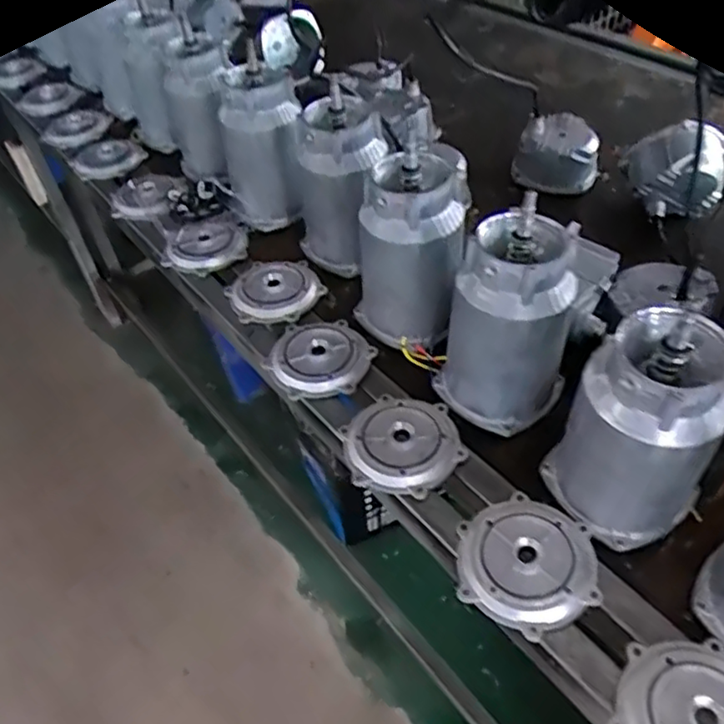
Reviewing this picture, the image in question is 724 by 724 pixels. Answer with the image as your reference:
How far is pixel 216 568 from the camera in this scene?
1580mm

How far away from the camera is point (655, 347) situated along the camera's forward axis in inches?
21.74

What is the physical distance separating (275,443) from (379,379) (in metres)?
1.099

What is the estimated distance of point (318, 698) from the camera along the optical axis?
133.8 centimetres

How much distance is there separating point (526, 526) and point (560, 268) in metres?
0.250

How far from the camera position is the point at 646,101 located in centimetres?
128.8

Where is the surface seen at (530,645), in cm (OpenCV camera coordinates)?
(15.1, 25.4, 59.8)

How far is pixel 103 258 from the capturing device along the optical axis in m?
1.837

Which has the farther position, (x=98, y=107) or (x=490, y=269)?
(x=98, y=107)

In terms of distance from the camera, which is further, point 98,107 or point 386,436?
point 98,107

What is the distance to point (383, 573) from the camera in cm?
150.5

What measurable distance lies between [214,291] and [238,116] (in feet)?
0.827

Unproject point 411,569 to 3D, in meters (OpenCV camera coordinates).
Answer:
(0.111, 0.462, 1.486)

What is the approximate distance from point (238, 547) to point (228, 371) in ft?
1.536

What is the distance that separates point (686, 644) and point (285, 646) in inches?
40.04

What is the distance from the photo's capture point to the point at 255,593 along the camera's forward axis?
151.4 cm

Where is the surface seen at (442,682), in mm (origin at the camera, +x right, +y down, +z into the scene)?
(162, 645, 1339)

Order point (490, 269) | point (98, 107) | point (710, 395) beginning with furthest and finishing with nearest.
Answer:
point (98, 107) → point (490, 269) → point (710, 395)

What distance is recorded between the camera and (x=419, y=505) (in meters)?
0.703

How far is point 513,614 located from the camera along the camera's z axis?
60.8cm

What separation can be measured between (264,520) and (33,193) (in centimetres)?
103.1

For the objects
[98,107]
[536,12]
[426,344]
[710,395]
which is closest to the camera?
[710,395]

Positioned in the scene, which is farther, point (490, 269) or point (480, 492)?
point (480, 492)
